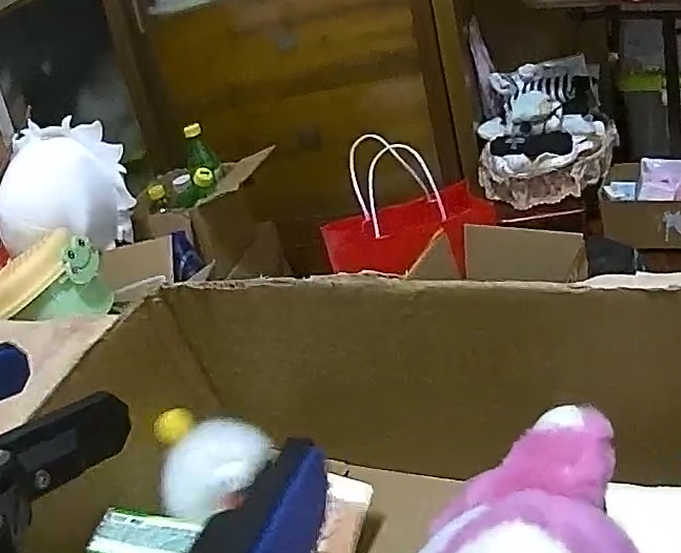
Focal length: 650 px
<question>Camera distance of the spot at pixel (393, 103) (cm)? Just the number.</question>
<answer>136.3</answer>
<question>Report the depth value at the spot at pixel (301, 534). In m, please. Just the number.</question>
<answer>0.100</answer>
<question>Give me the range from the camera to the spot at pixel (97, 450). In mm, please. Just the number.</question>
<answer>174</answer>
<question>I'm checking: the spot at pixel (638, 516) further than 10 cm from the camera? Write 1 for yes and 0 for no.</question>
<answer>1</answer>
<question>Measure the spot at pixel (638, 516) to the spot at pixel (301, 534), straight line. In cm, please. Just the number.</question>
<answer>12.7</answer>
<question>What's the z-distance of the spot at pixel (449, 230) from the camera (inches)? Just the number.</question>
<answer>33.6</answer>
